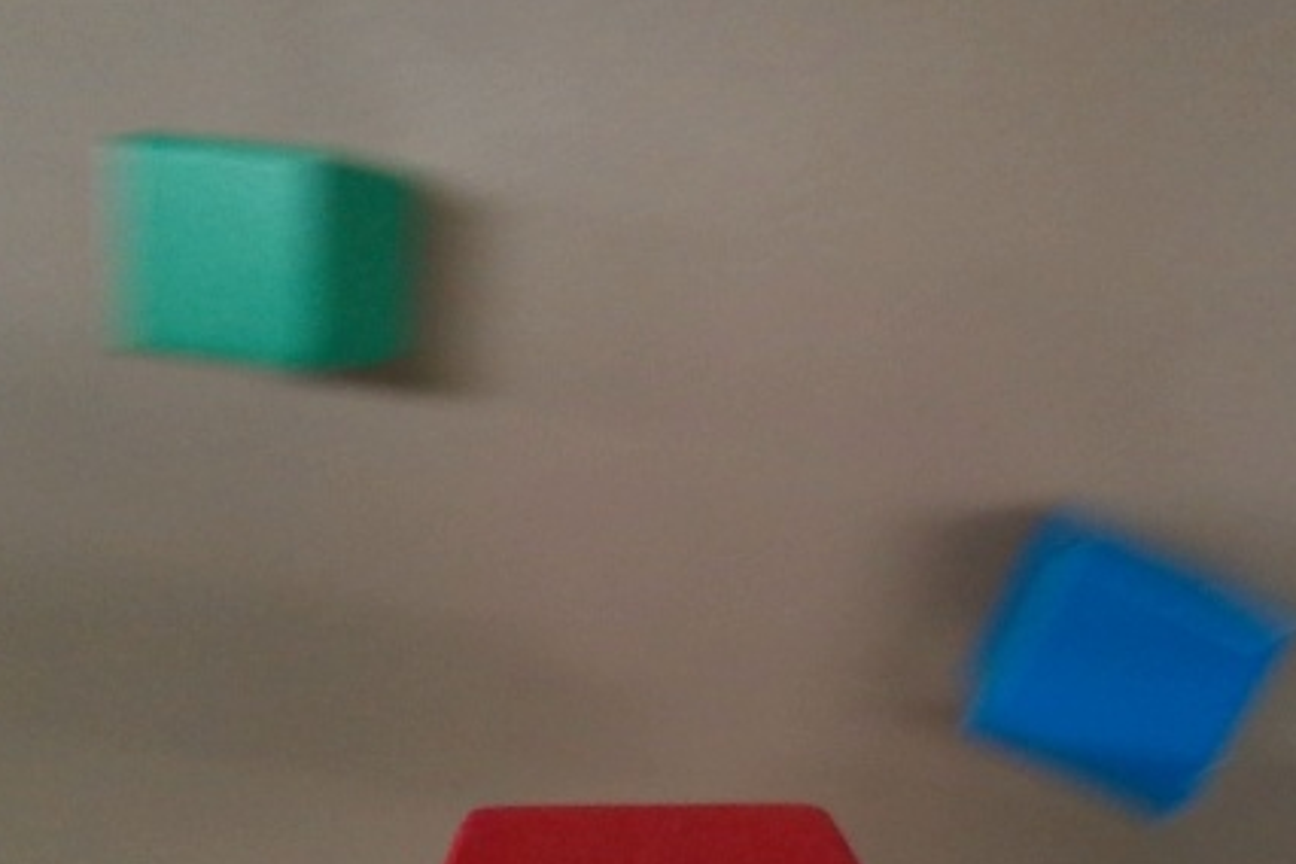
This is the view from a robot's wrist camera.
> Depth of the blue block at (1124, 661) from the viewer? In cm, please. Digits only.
25.1
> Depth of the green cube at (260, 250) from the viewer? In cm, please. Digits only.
26.7
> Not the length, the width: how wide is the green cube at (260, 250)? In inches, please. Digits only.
1.9
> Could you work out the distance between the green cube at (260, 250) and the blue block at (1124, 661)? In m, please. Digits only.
0.213
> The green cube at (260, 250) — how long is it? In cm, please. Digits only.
7.1
